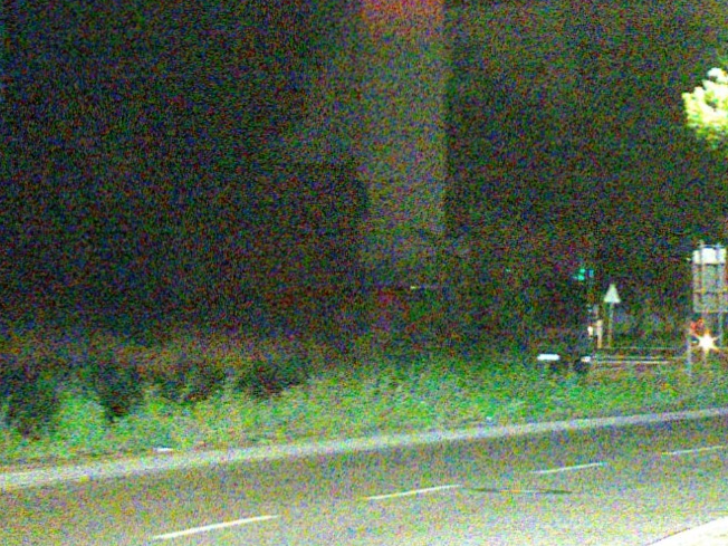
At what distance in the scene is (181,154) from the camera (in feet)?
195

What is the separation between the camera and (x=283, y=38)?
191 ft

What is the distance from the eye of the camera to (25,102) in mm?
50018

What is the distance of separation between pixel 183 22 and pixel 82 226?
356 cm

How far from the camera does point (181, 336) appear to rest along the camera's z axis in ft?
194

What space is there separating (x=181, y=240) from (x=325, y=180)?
18.2 feet

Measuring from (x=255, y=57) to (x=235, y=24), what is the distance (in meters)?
1.55

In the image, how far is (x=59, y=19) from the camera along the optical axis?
56444 mm

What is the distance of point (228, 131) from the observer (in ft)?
213

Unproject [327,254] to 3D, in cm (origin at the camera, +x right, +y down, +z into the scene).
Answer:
(-67, -35, 7059)

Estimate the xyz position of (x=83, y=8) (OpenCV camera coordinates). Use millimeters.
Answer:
(-4111, -3855, 56695)

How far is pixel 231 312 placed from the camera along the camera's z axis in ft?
204

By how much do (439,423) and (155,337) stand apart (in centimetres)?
2206

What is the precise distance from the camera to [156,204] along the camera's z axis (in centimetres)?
5841

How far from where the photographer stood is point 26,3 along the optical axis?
49.9 meters

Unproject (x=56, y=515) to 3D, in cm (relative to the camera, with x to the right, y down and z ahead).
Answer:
(-230, 180, 2887)

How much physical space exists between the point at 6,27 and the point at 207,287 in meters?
9.85
